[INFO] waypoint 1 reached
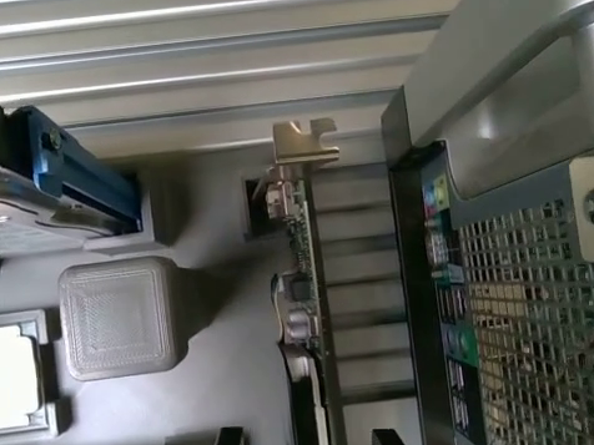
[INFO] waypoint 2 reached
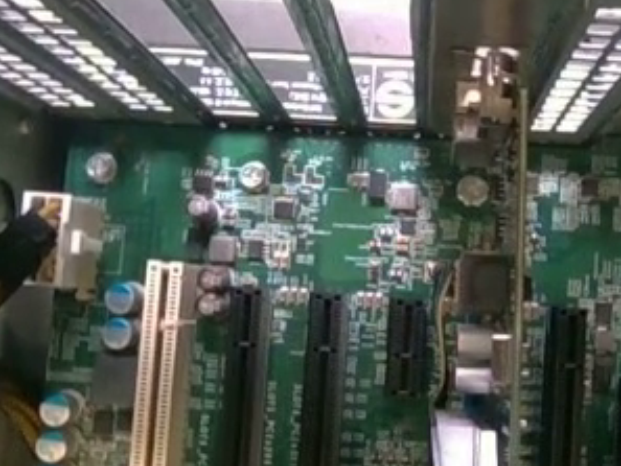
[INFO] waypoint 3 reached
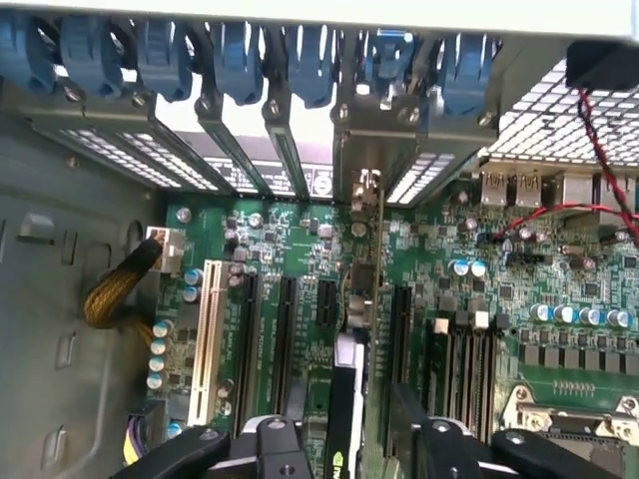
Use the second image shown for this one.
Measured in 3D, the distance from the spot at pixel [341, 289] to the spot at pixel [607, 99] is 8.5 centimetres.
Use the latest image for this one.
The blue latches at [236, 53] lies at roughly 10.0 centimetres from the camera.
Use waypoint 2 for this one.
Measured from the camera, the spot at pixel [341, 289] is 21.9 centimetres away.
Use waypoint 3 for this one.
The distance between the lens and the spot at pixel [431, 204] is 22.2 centimetres.
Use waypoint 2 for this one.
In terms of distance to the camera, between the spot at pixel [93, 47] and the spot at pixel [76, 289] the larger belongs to the spot at pixel [76, 289].
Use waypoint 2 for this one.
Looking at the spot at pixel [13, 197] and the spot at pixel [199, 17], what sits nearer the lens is the spot at pixel [199, 17].
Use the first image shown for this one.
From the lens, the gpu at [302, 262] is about 19.4 centimetres away.
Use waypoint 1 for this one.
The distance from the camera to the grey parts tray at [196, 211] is 26.4 centimetres.
